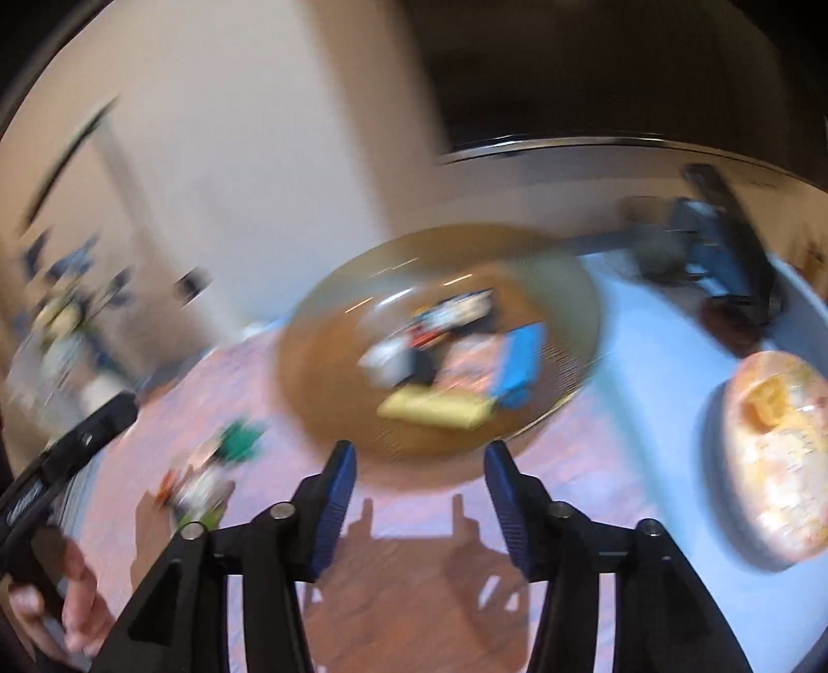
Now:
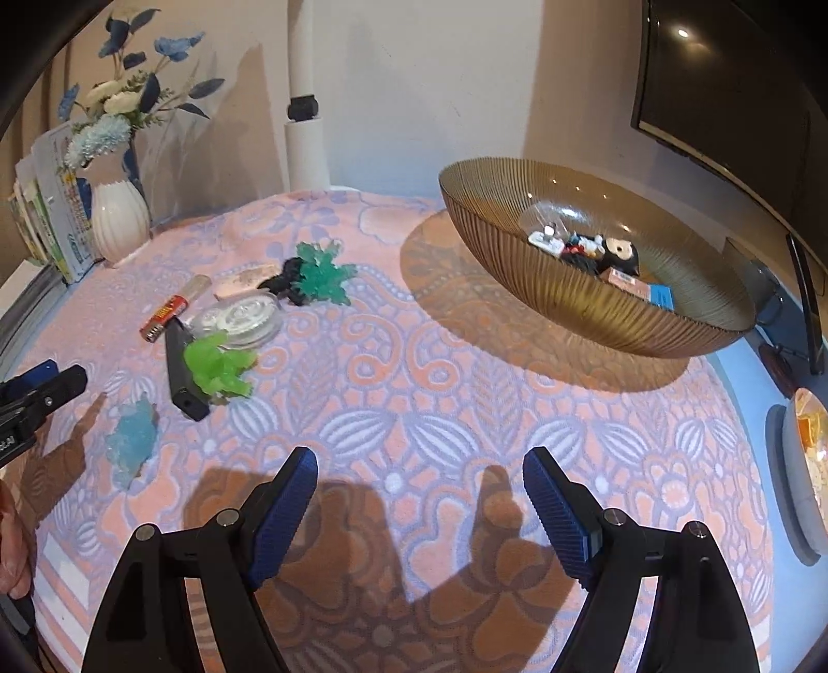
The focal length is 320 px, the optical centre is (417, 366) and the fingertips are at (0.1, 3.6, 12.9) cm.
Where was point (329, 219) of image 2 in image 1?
[243, 377]
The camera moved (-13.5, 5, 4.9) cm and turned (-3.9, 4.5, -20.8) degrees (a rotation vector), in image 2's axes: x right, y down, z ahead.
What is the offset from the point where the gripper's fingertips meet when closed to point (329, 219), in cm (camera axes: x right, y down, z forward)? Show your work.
In image 1: (243, 377)
Lens distortion: too large to triangulate
Depth by eye: about 27.1 cm
Right of the camera: about -8.3 cm
Down from the camera: about -13.8 cm
From the fingertips = (right, down, depth) - fingertips = (-8.3, -13.8, 27.1) - (0.1, 3.6, 12.9) = (-8.4, -17.4, 14.2) cm
If I closed now, would that point be between the fingertips? no
